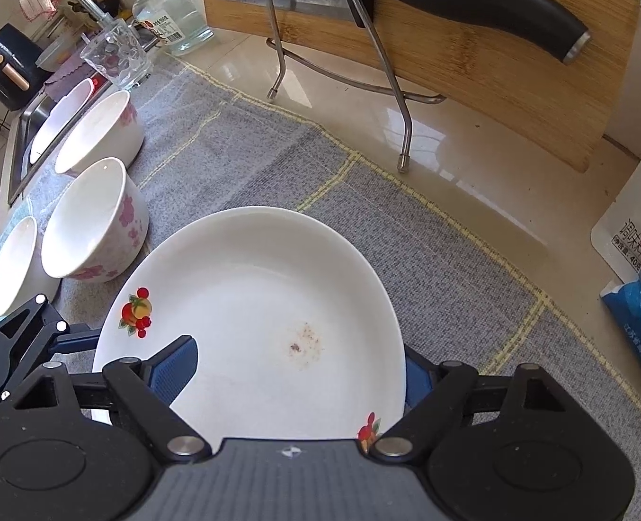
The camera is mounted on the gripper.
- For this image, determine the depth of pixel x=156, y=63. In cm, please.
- 42.4 cm
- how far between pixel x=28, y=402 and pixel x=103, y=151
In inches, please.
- 11.1 in
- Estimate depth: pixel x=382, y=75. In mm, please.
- 258 mm
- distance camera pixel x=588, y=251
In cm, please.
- 15.8 cm
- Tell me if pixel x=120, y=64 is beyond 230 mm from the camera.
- yes
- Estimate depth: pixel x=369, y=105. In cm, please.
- 24.9 cm
